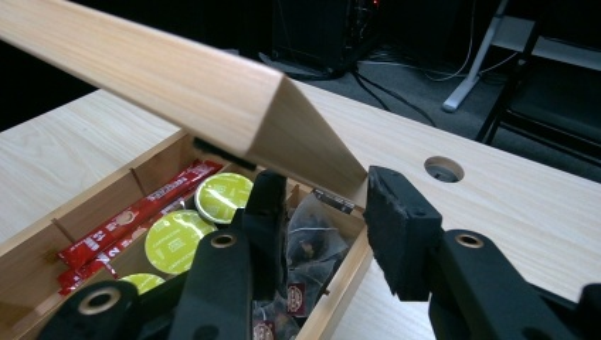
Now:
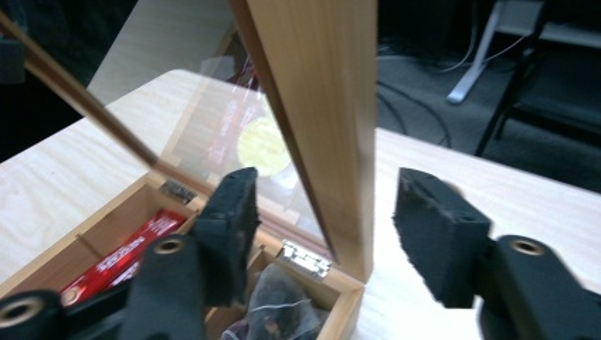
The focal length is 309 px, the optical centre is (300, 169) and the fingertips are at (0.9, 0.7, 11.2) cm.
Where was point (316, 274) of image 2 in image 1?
[345, 206]
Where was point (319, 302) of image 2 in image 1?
[344, 233]
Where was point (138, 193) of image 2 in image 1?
[180, 141]
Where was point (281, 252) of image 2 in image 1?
[313, 191]
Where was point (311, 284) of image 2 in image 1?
[339, 215]
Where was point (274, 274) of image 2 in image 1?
[309, 202]
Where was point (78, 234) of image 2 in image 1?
[130, 168]
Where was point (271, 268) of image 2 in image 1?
[306, 198]
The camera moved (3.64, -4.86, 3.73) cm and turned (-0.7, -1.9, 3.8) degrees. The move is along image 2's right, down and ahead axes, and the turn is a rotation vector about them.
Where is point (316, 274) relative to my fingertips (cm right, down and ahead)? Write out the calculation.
Same point in image 1: (345, 206)
Lens distortion: small
With the camera's turn undone = (345, 206) rotated by (0.7, 1.9, -3.8) degrees = (358, 199)
Disparity in y = 199 − 274 = -75 px
Pixels from centre = 199 − 169 = 30 px
Depth = (focal length × move down − pixels from centre × move ahead) ÷ disparity = (309 × (-4.86) − 30 × 3.73) ÷ (-75) = (-1501.74 − 111.9) ÷ (-75) = -1613.64 ÷ (-75) = 21.5 cm
Right of the camera = (x − centre x) × depth ÷ focal length = (316 − 300) × 21.5 ÷ 309 = 1.1 cm
Down from the camera = (y − centre y) × depth ÷ focal length = (274 − 169) × 21.5 ÷ 309 = 7.3 cm
From the fingertips = (right, down, depth) − fingertips = (1.1, 7.3, 21.5) − (0.9, 0.7, 11.2) = (0.2, 6.6, 10.3) cm
Between the fingers? no
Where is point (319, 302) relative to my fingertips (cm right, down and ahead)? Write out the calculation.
Same point in image 1: (344, 233)
Lens distortion: small
With the camera's turn undone = (344, 233) rotated by (0.7, 1.9, -3.8) degrees = (358, 226)
Disparity in y = 226 − 302 = -76 px
Pixels from centre = 226 − 169 = 57 px
Depth = (focal length × move down − pixels from centre × move ahead) ÷ disparity = (309 × (-4.86) − 57 × 3.73) ÷ (-76) = (-1501.74 − 212.61) ÷ (-76) = -1714.35 ÷ (-76) = 22.6 cm
Right of the camera = (x − centre x) × depth ÷ focal length = (319 − 300) × 22.6 ÷ 309 = 1.4 cm
Down from the camera = (y − centre y) × depth ÷ focal length = (302 − 169) × 22.6 ÷ 309 = 9.7 cm
From the fingertips = (right, down, depth) − fingertips = (1.4, 9.7, 22.6) − (0.9, 0.7, 11.2) = (0.5, 9.0, 11.4) cm
Between the fingers? no
